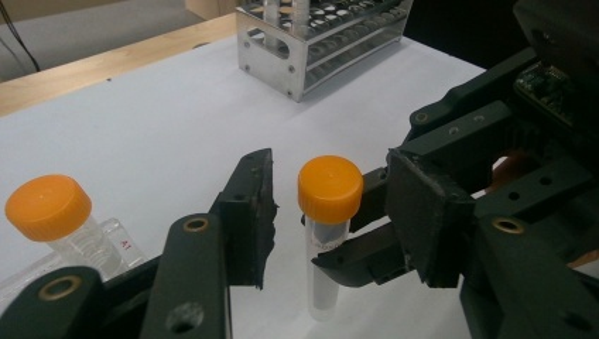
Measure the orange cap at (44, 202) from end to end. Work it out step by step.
Real size ≈ 2.2 cm
Opposite edges: (25, 183), (72, 230)
Size in pixels = √((72 - 25)² + (230 - 183)²) = 66 px
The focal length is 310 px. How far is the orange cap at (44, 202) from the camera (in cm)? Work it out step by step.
Depth = focal length · real size / size in pixels = 310 · 2.2 / 66 = 10.3 cm
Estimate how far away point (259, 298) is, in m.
0.201
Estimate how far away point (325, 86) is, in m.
0.375
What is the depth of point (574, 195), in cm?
9.3
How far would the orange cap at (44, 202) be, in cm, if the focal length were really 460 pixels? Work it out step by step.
Depth = focal length · real size / size in pixels = 460 · 2.2 / 66 = 15.3 cm
